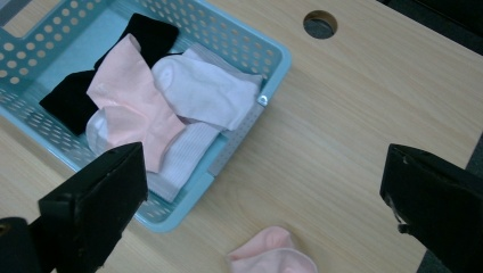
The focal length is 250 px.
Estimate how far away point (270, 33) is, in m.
0.348
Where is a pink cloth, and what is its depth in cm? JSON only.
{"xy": [123, 92], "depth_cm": 29.7}
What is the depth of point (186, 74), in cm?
29.6
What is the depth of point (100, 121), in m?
0.300
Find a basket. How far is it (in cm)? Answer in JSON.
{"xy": [59, 49], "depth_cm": 33.1}
